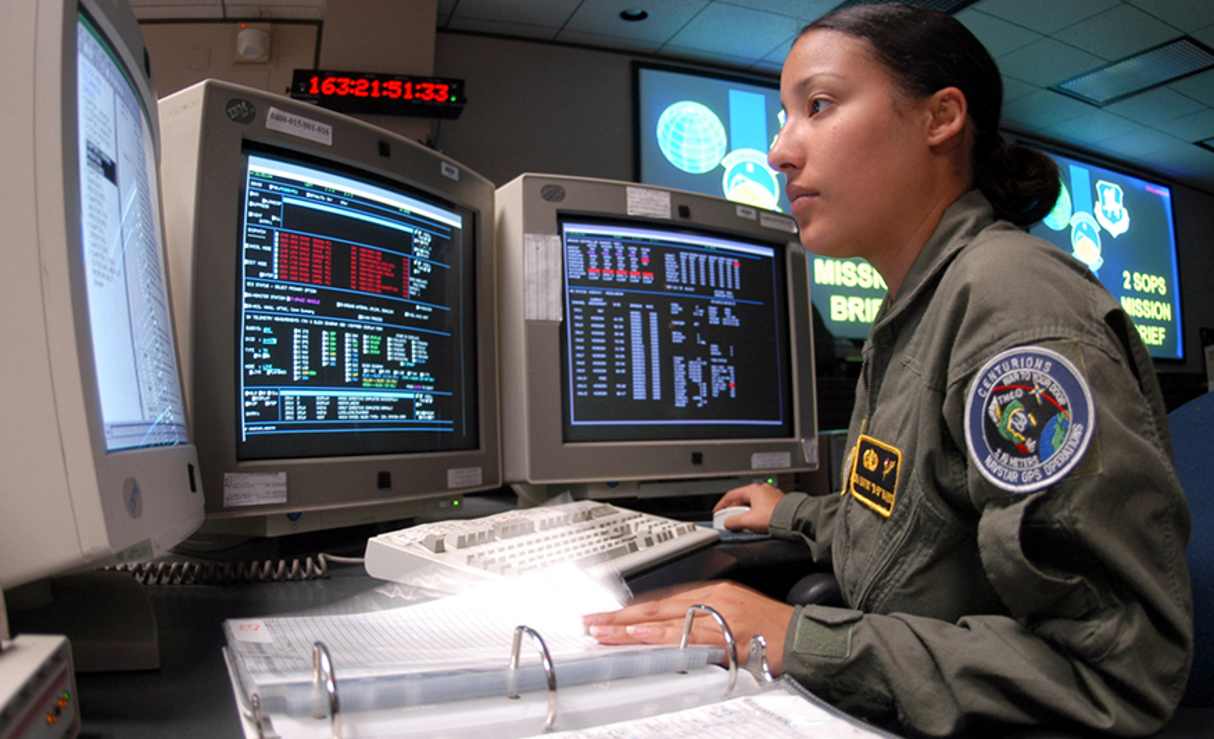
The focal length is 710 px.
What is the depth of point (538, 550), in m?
0.789
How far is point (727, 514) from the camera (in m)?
1.103
